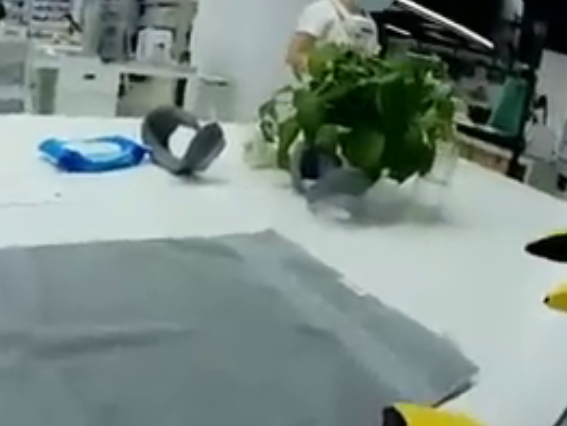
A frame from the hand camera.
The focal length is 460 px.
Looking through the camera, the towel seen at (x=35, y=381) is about 263 mm away.
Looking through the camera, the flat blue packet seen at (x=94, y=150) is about 746 mm away.
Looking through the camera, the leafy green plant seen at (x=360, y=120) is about 787 mm away.
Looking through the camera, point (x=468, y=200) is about 1095 mm away.
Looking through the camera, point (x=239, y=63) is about 3442 mm away.
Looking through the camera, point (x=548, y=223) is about 1080 mm away.
